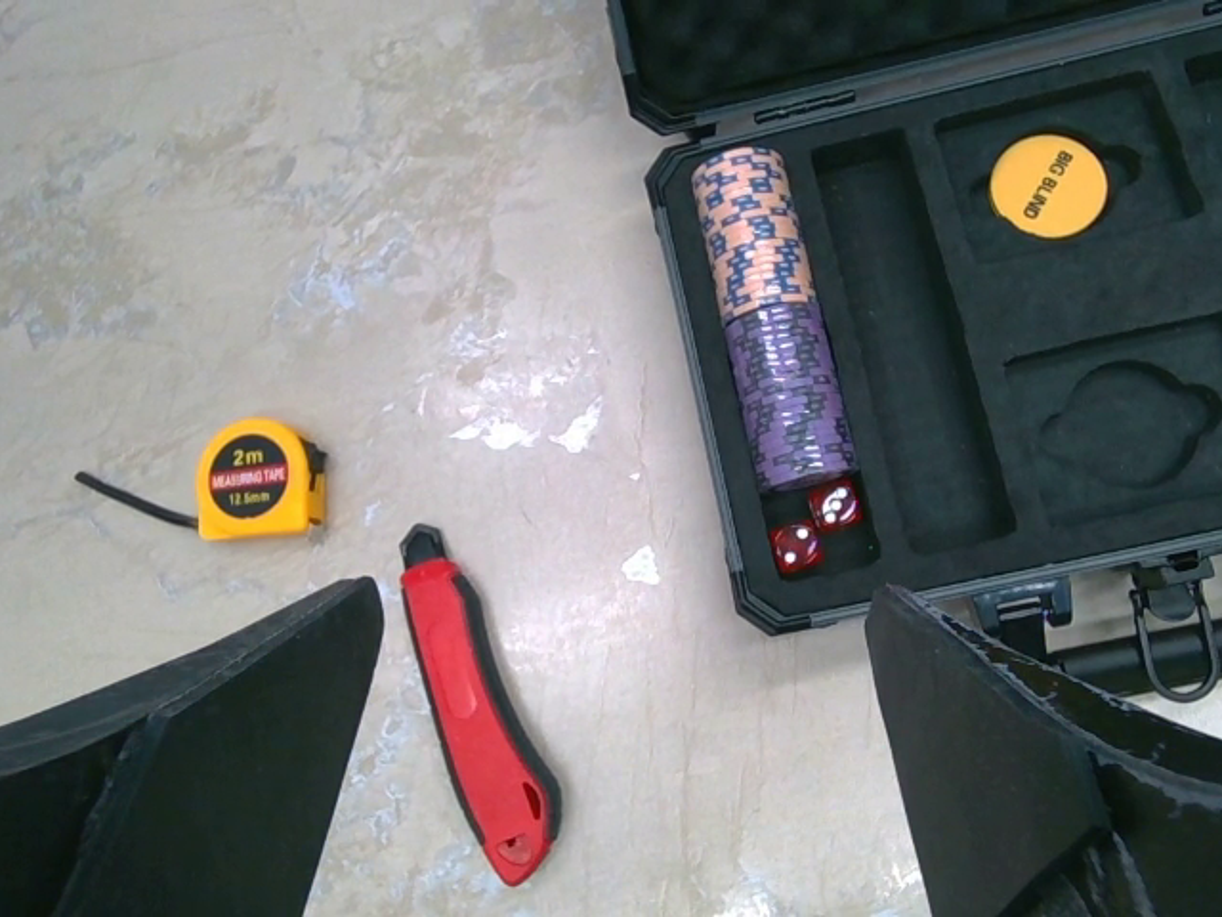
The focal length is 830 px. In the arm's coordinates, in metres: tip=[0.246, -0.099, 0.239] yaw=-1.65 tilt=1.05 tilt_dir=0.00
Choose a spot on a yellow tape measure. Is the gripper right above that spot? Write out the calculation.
Yellow tape measure: at (249, 478)
Where the gripper would land: (709, 619)
Error right in the image ≈ -0.213 m
Error up in the image ≈ 0.062 m
Image right, in the arm's axes = (cos(yaw), sin(yaw)) = (cos(-1.65), sin(-1.65)) = (-0.079, -0.997)
Image up, in the arm's axes = (-sin(yaw), cos(yaw)) = (0.997, -0.079)
Move = error right * image right + error up * image up = -0.213 * (-0.079, -0.997) + 0.062 * (0.997, -0.079) = (0.079, 0.207) m
Target = tip + move = (0.246, -0.099) + (0.079, 0.207) = (0.325, 0.108) m
Length of the move = sqrt(0.079^2 + 0.207^2) = 0.222 m
Lined up (within 0.02 m)? 0.222 >= 0.02, so no
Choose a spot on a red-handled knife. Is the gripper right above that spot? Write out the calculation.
Red-handled knife: at (478, 736)
Where the gripper would land: (709, 619)
Error right in the image ≈ -0.098 m
Error up in the image ≈ -0.050 m
Image right, in the arm's axes = (cos(yaw), sin(yaw)) = (cos(-1.65), sin(-1.65)) = (-0.079, -0.997)
Image up, in the arm's axes = (-sin(yaw), cos(yaw)) = (0.997, -0.079)
Move = error right * image right + error up * image up = -0.098 * (-0.079, -0.997) + (-0.050) * (0.997, -0.079) = (-0.042, 0.102) m
Target = tip + move = (0.246, -0.099) + (-0.042, 0.102) = (0.204, 0.003) m
Length of the move = sqrt((-0.042)^2 + 0.102^2) = 0.110 m
Lined up (within 0.02 m)? 0.110 >= 0.02, so no
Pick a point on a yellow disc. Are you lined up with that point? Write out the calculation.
Yellow disc: at (1049, 186)
Where the gripper would land: (709, 619)
Error right in the image ≈ 0.147 m
Error up in the image ≈ 0.179 m
Image right, in the arm's axes = (cos(yaw), sin(yaw)) = (cos(-1.65), sin(-1.65)) = (-0.079, -0.997)
Image up, in the arm's axes = (-sin(yaw), cos(yaw)) = (0.997, -0.079)
Move = error right * image right + error up * image up = 0.147 * (-0.079, -0.997) + 0.179 * (0.997, -0.079) = (0.167, -0.161) m
Target = tip + move = (0.246, -0.099) + (0.167, -0.161) = (0.413, -0.260) m
Length of the move = sqrt(0.167^2 + (-0.161)^2) = 0.232 m
Lined up (within 0.02 m)? 0.232 >= 0.02, so no
